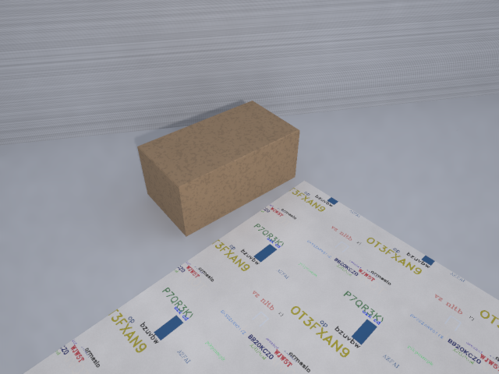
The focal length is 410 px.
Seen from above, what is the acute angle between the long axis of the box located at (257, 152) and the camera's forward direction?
~51 degrees.
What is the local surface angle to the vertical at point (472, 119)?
~90 degrees.
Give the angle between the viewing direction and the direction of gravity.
~49 degrees.
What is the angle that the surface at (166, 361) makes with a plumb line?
~90 degrees.
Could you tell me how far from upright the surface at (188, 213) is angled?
~0 degrees.
